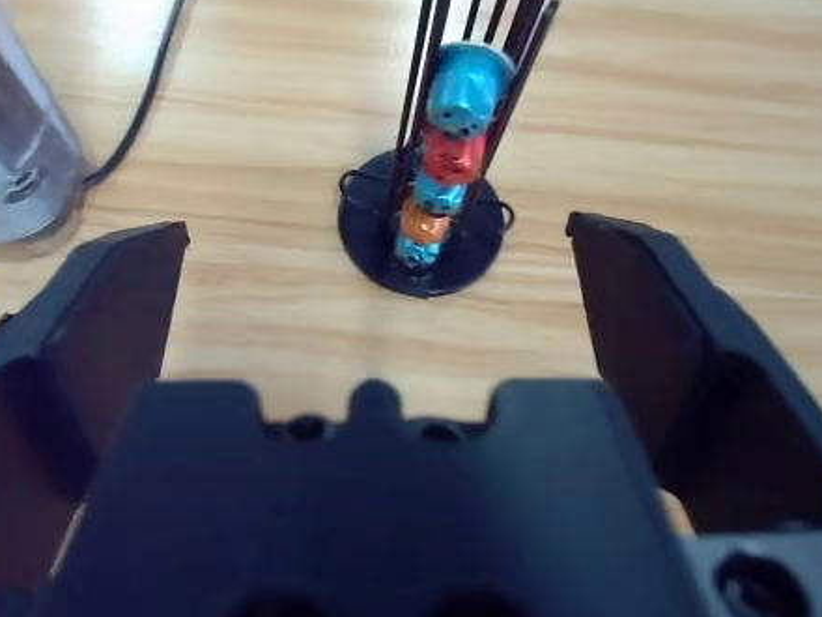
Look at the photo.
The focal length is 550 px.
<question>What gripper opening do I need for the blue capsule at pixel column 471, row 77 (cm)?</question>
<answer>2.5 cm</answer>
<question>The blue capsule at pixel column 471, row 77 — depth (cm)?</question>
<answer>20.5 cm</answer>
